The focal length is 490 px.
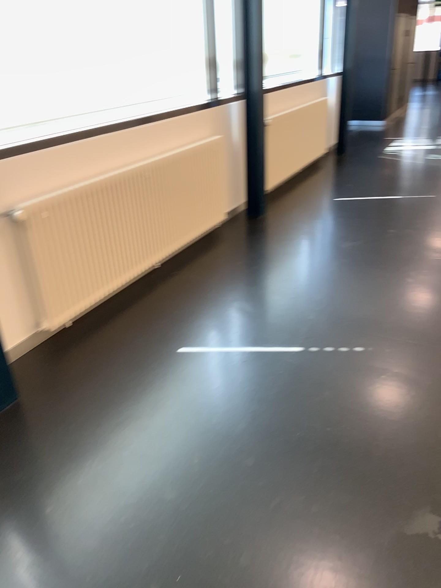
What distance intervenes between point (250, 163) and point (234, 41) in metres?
1.08

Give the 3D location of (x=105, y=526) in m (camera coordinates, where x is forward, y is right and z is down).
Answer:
(1.75, -0.41, 0.85)

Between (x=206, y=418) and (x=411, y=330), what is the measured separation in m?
1.37

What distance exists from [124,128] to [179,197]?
74 centimetres

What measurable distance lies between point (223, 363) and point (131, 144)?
5.68 ft

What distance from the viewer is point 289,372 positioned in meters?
2.54

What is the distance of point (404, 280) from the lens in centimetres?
344

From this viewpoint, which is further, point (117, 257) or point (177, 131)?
point (177, 131)

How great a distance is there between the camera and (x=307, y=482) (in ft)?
6.19

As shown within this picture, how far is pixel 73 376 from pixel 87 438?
1.66 feet

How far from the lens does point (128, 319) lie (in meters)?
3.13

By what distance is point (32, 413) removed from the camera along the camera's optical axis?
232 centimetres

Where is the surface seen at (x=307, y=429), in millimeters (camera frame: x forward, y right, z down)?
(2148, 387, 623)

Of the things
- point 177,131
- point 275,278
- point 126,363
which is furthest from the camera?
point 177,131

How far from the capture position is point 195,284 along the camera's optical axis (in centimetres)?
353

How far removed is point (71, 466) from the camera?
2012mm

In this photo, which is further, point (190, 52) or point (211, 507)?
point (190, 52)

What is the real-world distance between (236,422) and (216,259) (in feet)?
6.28

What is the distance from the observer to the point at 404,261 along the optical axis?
3.73 m

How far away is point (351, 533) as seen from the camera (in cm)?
168

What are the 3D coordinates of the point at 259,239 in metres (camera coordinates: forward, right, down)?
(4.33, 0.35, -0.43)

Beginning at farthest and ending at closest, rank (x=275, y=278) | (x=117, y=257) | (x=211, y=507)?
1. (x=275, y=278)
2. (x=117, y=257)
3. (x=211, y=507)

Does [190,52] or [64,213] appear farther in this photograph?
[190,52]
